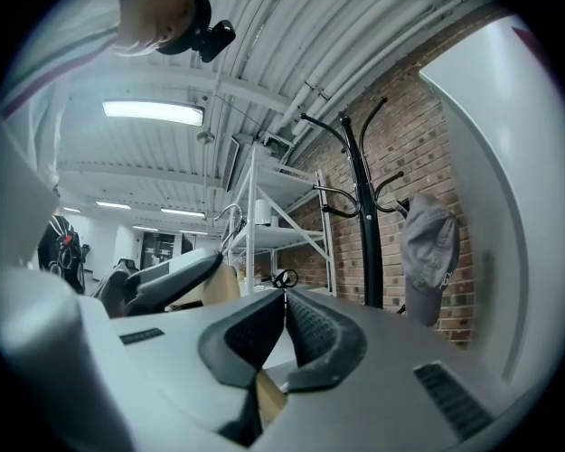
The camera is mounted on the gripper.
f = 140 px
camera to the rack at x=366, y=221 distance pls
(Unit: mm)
about 339 mm

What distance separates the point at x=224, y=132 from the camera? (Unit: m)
about 1.605 m

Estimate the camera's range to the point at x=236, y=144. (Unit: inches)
about 59.8 in

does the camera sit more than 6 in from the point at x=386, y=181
yes

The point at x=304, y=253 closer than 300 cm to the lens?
yes

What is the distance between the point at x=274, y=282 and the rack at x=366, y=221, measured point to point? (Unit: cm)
about 88.4 cm

